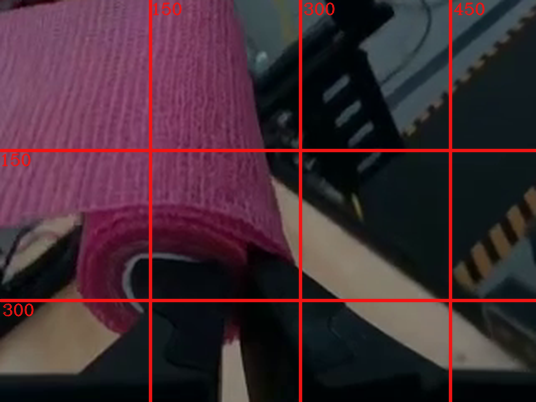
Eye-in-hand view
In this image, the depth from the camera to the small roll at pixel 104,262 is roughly 97 mm.
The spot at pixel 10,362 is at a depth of 614 mm.
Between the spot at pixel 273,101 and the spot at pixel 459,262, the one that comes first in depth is the spot at pixel 273,101.
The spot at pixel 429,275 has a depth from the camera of 456 mm.
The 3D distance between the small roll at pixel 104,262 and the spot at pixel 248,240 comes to 27 mm.
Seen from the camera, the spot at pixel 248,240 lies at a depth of 97 mm.
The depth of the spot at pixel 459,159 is 1541 mm.
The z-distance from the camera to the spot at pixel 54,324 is 627 mm.
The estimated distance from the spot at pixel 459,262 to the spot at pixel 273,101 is 793 mm.
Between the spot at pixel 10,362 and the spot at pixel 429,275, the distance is 478 mm.
